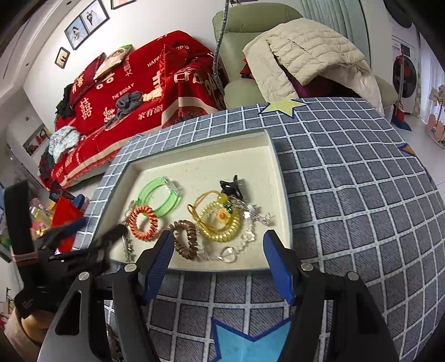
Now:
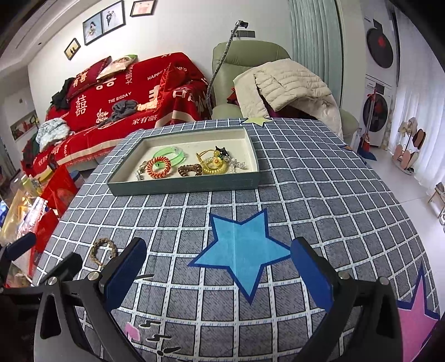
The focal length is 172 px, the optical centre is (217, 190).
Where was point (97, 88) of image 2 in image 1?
[98, 87]
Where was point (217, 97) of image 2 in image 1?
[228, 71]
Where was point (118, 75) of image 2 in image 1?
[116, 69]
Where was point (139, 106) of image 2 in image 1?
[144, 96]
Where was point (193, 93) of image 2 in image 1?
[200, 72]
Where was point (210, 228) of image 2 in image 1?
[212, 341]
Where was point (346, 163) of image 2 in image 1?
[413, 186]
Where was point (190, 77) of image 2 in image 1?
[194, 54]
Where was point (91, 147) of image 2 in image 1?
[102, 151]
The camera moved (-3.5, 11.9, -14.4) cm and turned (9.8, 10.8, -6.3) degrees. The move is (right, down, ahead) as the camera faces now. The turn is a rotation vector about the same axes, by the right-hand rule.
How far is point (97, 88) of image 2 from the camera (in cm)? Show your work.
In image 1: (98, 87)
Lens distortion: too large to triangulate
Depth by eye ≈ 134.6 cm
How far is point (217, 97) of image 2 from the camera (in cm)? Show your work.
In image 1: (228, 71)
Lens distortion: too large to triangulate
Depth by eye ≈ 113.7 cm
